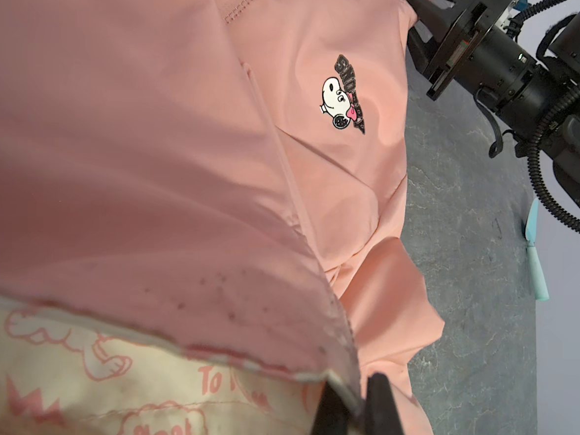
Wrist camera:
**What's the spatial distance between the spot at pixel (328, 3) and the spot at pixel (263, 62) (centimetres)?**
Best guess: 7.3 centimetres.

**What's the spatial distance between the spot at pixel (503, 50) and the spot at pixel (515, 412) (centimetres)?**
Best guess: 55.0 centimetres.

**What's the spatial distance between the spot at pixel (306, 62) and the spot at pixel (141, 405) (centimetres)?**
Best guess: 21.3 centimetres.

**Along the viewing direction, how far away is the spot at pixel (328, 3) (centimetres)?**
Looks like 24.3 centimetres.

